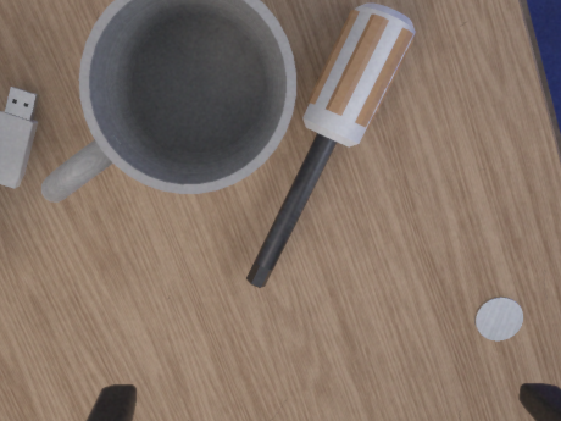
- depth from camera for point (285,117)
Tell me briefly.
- Looks like 16.4 centimeters.
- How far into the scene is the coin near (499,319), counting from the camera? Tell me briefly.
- I'd estimate 27.9 centimeters.
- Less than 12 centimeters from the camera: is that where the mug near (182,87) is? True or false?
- False.
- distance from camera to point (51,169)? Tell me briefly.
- Roughly 24.1 centimeters from the viewpoint.
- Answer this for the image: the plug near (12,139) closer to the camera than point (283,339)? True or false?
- True.
